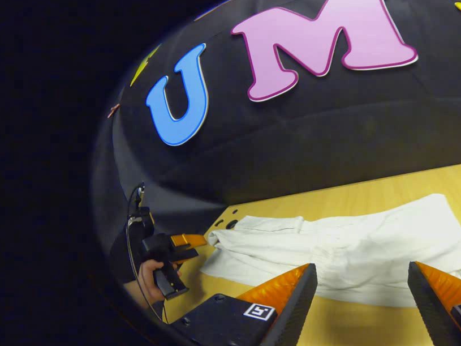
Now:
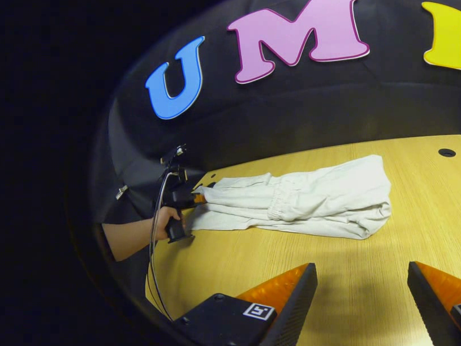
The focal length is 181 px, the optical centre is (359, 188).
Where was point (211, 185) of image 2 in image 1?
[231, 224]
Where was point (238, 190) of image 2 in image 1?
[263, 236]
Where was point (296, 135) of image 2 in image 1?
[332, 166]
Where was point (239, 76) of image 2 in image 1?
[253, 92]
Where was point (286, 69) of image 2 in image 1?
[314, 81]
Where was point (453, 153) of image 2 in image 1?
out of view
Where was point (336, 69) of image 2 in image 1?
[379, 80]
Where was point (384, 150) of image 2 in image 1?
[438, 182]
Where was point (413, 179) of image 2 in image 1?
out of view
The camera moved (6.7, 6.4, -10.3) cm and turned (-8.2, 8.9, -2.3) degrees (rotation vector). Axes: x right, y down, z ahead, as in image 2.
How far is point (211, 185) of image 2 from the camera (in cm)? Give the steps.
Same point in image 1: (231, 224)
Lens distortion: too large to triangulate
Estimated depth ~ 56.0 cm
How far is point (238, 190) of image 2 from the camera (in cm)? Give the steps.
Same point in image 1: (263, 236)
Lens distortion: too large to triangulate
Estimated depth ~ 48.4 cm
